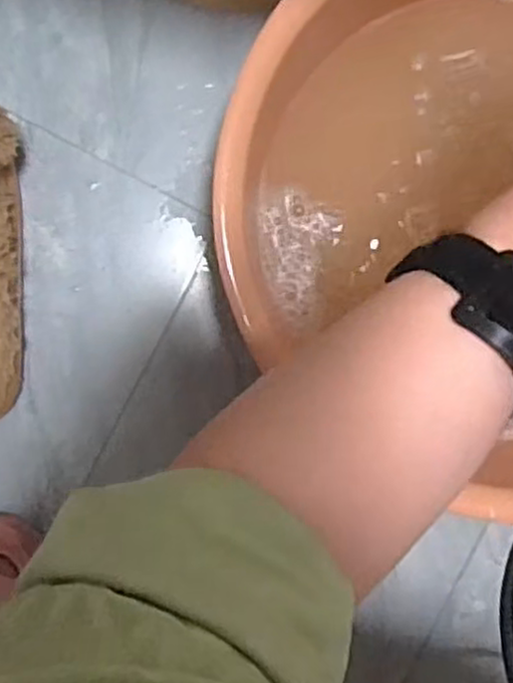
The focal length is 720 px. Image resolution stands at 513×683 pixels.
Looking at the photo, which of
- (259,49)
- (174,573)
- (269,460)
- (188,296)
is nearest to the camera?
(174,573)

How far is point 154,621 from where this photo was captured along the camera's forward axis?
0.671ft

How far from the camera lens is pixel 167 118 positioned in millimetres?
577

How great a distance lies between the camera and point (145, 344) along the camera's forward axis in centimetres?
58.6

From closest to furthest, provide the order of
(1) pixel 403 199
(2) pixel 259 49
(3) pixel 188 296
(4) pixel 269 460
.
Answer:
(4) pixel 269 460
(2) pixel 259 49
(1) pixel 403 199
(3) pixel 188 296

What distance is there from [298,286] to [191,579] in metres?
0.338

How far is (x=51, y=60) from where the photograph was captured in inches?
22.35

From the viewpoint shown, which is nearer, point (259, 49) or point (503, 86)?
point (259, 49)

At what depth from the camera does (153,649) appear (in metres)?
0.194

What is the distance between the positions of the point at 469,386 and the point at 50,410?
16.06 inches

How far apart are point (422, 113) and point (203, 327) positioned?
0.757ft

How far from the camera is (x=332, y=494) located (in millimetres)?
255

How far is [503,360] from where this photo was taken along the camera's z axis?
0.882 feet

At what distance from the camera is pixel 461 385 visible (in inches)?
10.35

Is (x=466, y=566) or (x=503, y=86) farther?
(x=466, y=566)

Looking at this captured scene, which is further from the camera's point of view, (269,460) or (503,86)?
(503,86)

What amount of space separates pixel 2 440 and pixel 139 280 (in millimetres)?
174

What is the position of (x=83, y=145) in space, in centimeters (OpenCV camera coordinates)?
(-14.1, -15.9, 57.0)

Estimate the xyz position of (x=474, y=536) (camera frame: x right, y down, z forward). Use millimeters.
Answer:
(172, 155, 610)

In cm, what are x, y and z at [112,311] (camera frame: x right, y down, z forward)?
(-11.9, -2.5, 58.2)

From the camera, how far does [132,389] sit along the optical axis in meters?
0.588

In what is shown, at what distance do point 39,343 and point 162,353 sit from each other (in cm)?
10.2

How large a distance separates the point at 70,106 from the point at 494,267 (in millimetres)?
417
